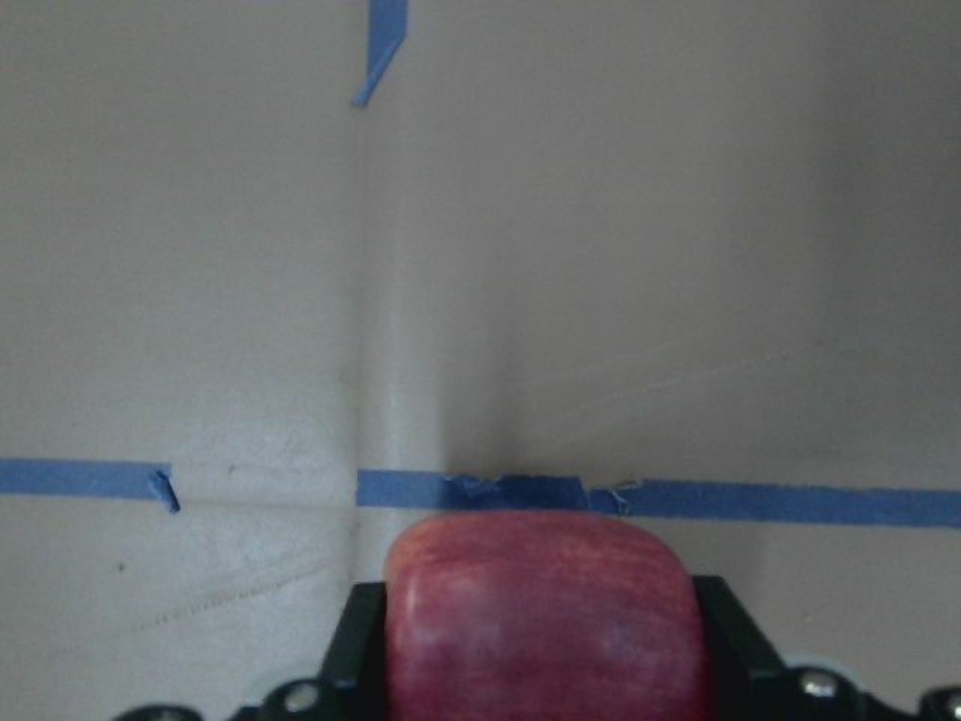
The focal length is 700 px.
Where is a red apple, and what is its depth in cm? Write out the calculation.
Position in the image: (529, 615)
Edges: (386, 615), (698, 615)
Apparent size = 698 - 386 = 312 px
Actual size ≈ 6.1 cm
Distance = focal length * actual size / apparent size = 700 * 6.1 / 312 = 13.7 cm
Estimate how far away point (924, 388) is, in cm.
17.8
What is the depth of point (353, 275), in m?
0.184
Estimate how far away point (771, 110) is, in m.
0.176
